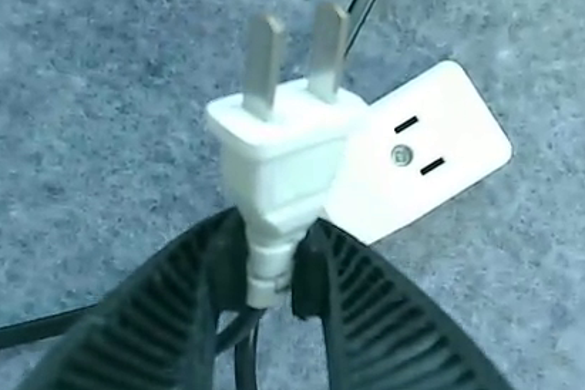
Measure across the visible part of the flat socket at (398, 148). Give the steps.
Actual size ≈ 2.9 cm
Opposite edges: (371, 104), (435, 207)
Size in pixels = √((435 - 371)² + (207 - 104)²) = 121 px
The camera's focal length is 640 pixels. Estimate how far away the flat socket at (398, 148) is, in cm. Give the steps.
Distance = focal length · actual size / size in pixels = 640 · 2.9 / 121 = 15.3 cm
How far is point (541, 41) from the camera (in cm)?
17.8
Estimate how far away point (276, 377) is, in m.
0.162
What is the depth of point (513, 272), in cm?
16.9
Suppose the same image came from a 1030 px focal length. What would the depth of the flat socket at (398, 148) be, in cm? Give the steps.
Distance = focal length · actual size / size in pixels = 1030 · 2.9 / 121 = 24.7 cm
